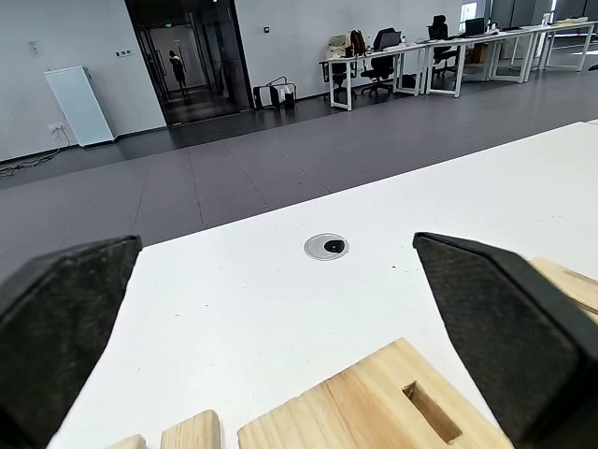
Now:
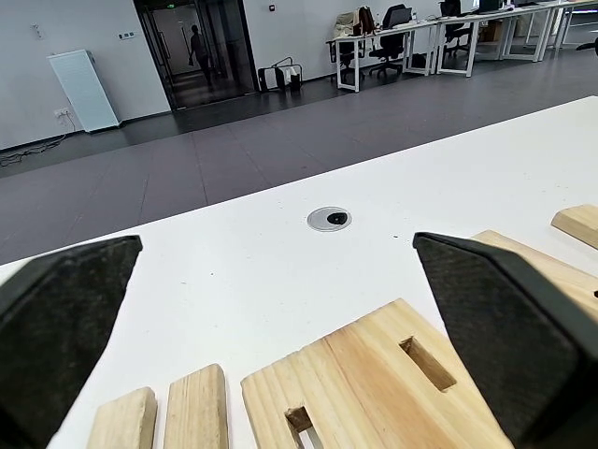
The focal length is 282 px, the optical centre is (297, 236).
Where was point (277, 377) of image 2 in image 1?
[276, 427]
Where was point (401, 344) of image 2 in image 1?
[404, 390]
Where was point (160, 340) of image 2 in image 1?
[152, 381]
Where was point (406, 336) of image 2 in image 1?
[410, 381]
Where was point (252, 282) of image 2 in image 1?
[249, 315]
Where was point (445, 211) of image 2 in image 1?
hidden
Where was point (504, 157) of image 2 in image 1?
[496, 184]
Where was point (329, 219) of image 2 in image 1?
[326, 246]
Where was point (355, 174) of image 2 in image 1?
[351, 199]
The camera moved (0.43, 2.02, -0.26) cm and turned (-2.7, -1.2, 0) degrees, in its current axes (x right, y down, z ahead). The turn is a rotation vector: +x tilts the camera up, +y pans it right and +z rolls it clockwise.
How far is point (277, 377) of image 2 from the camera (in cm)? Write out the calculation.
In image 1: (276, 427)
Lens distortion: small
With the camera's turn undone = (276, 427) rotated by (2.7, 1.2, 0) degrees = (282, 408)
Shift in y = 408 - 377 = 31 px
Pixels from centre = 408 - 236 = 172 px
Depth = (focal length * move down - pixels from centre * move ahead) / shift = (282 * 2.02 - 172 * (-0.26)) / 31 = (569.64 - (-44.72)) / 31 = 614.36 / 31 = 19.8 cm
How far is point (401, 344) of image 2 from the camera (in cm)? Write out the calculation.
In image 1: (404, 390)
Lens distortion: small
With the camera's turn undone = (404, 390) rotated by (2.7, 1.2, 0) degrees = (408, 374)
Shift in y = 374 - 344 = 30 px
Pixels from centre = 374 - 236 = 138 px
Depth = (focal length * move down - pixels from centre * move ahead) / shift = (282 * 2.02 - 138 * (-0.26)) / 30 = (569.64 - (-35.88)) / 30 = 605.52 / 30 = 20.2 cm
